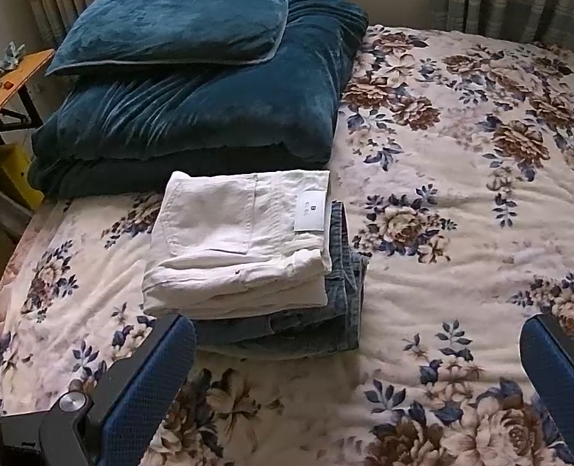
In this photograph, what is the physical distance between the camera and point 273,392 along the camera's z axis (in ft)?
2.010

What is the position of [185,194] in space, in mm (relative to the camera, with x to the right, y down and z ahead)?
(-151, -54, 568)

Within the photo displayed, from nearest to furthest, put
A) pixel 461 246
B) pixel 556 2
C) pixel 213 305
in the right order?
1. pixel 213 305
2. pixel 461 246
3. pixel 556 2

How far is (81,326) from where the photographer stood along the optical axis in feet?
2.399

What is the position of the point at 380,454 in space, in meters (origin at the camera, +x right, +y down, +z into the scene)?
(0.129, 0.345, 0.528)

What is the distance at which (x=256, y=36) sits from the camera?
0.877 m

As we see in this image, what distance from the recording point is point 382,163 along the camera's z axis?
2.908 feet

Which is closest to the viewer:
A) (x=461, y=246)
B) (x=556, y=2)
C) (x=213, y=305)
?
(x=213, y=305)

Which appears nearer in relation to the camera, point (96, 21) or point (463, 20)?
point (96, 21)

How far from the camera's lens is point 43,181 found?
0.993 meters

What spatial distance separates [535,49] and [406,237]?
3.301 ft

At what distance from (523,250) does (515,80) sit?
2.109 feet

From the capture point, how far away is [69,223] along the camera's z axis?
92.5 centimetres

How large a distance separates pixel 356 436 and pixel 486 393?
0.225 m

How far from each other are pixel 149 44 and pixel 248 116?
371mm

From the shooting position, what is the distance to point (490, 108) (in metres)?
0.947

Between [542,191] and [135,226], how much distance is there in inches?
37.37

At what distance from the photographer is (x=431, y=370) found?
0.597 meters

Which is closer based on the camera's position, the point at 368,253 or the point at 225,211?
the point at 225,211

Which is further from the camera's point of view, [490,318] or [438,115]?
[438,115]

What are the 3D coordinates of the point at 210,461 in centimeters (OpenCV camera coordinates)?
(-13.6, 36.4, 55.2)

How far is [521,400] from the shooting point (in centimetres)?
53.1

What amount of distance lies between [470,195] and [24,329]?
1064 mm
